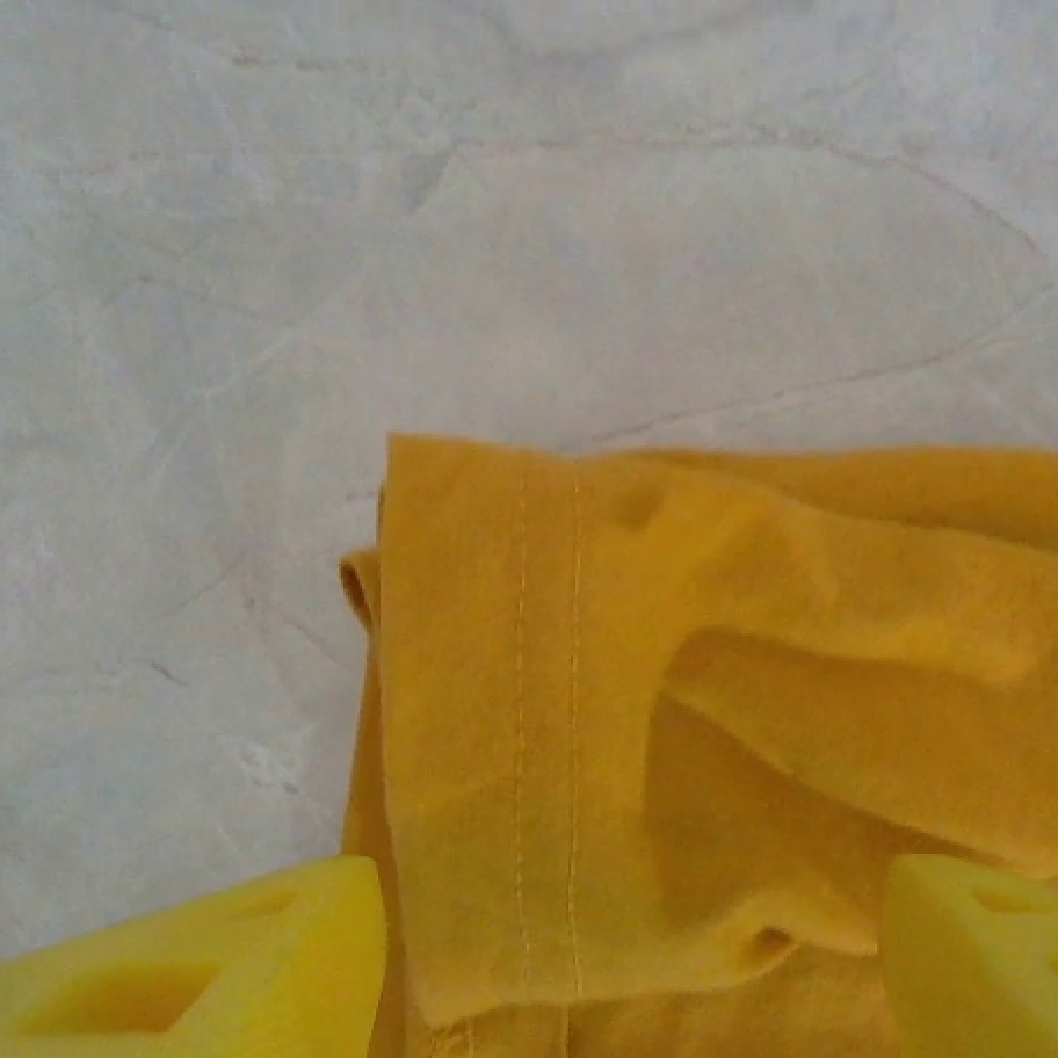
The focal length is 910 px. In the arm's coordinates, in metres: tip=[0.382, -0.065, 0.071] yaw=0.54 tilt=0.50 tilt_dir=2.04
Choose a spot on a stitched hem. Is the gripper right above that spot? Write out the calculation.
Stitched hem: pixel (546, 766)
Spot straight below the gripper: (625, 849)
Error right in the image ~ -0.009 m
Error up in the image ~ 0.010 m
Image right, in the arm's axes = (cos(yaw), sin(yaw)) = (cos(0.54), sin(0.54)) = (0.858, 0.514)
Image up, in the arm's axes = (-sin(yaw), cos(yaw)) = (-0.514, 0.858)
Move = error right * image right + error up * image up = -0.009 * (0.858, 0.514) + 0.010 * (-0.514, 0.858) = (-0.013, 0.004) m
Target = tip + move = (0.382, -0.065) + (-0.013, 0.004) = (0.369, -0.061) m
Length of the move = sqrt((-0.013)**2 + 0.004**2) = 0.014 m
Lined up (within 0.02 m)? 0.014 < 0.02, so yes
